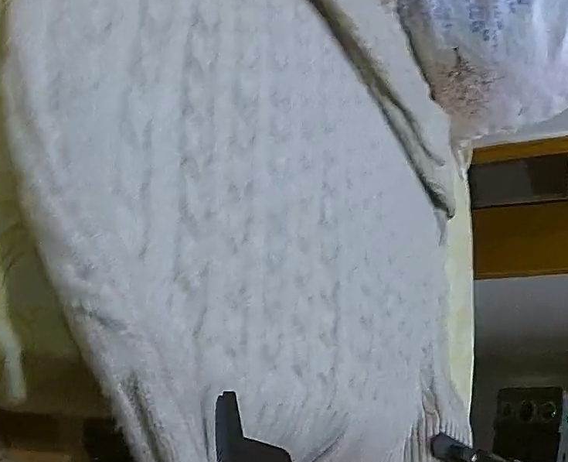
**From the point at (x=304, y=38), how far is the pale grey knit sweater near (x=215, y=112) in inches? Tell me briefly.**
Somewhere around 4.5 inches.

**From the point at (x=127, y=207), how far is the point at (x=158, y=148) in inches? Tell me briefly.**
Somewhere around 1.0 inches.

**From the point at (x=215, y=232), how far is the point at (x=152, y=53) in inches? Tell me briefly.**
Somewhere around 2.5 inches.

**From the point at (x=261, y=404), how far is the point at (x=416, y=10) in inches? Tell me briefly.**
Somewhere around 18.2 inches.

